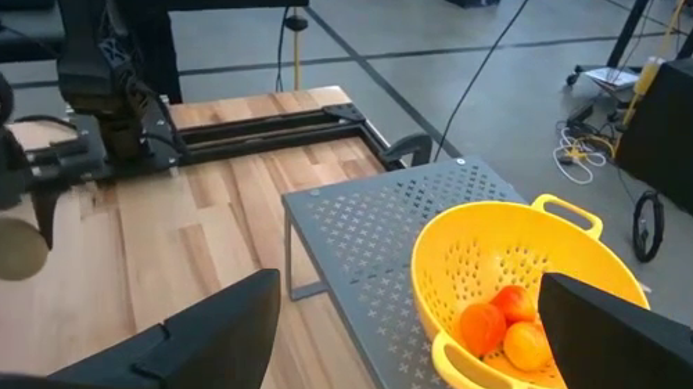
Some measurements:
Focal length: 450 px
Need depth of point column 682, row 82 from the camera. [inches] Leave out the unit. 79.3
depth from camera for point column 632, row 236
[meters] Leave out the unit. 1.965
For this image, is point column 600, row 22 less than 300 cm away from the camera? no
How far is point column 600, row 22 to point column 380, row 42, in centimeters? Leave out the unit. 256.0
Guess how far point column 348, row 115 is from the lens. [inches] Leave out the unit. 32.2
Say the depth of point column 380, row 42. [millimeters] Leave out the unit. 3524
